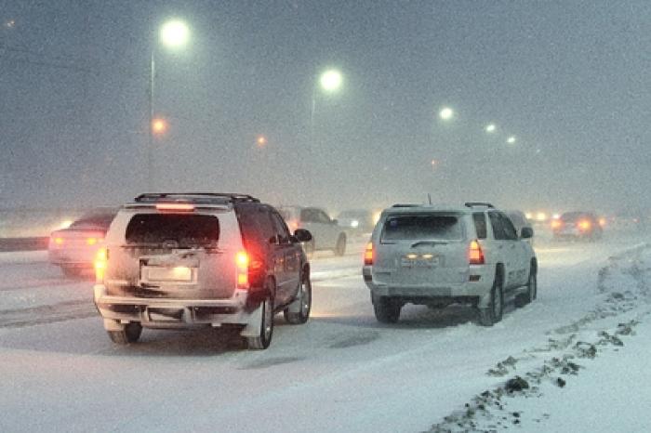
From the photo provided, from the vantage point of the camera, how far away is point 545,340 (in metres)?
11.9

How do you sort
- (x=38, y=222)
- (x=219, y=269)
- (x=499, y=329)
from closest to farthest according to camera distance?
(x=219, y=269), (x=499, y=329), (x=38, y=222)

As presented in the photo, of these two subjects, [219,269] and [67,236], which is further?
[67,236]

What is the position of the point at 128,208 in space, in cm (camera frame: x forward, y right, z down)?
(1172, -235, -9)

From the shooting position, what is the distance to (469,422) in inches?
281

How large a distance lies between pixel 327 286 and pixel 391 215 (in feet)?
23.4

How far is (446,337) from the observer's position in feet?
42.3

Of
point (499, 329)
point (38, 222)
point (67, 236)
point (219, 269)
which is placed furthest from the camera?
point (38, 222)

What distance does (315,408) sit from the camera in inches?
315

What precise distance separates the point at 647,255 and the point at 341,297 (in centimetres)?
1858

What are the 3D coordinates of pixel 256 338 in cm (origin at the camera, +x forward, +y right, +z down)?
(1163, -82, 145)

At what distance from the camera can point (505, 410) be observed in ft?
25.0

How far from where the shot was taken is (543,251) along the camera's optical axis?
3903 centimetres

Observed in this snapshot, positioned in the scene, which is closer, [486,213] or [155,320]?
[155,320]

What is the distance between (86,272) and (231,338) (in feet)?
42.2

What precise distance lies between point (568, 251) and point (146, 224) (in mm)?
29545

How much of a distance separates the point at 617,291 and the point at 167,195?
34.8 ft

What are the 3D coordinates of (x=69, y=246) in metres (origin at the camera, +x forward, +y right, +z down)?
(22.69, -5.91, 0.70)

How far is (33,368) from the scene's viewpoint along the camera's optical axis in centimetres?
1030

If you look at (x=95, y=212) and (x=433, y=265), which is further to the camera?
(x=95, y=212)

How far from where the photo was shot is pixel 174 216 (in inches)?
469

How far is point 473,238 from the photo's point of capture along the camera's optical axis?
1418 cm

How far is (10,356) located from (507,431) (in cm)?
643
